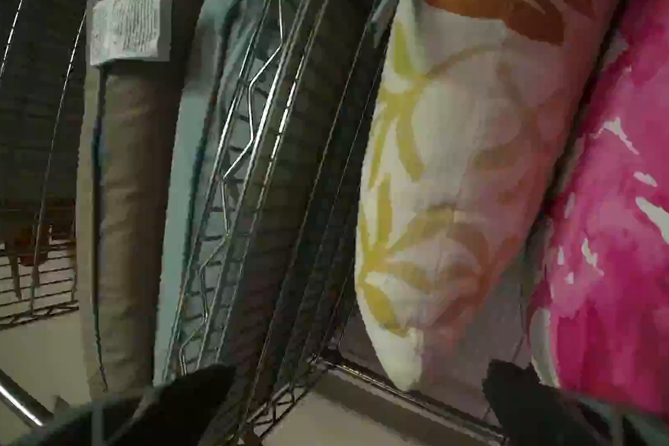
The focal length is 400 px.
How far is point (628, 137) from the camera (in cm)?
12.5
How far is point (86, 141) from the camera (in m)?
0.319
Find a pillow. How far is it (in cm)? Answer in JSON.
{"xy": [508, 5], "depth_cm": 11.9}
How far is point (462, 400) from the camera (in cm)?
84.1
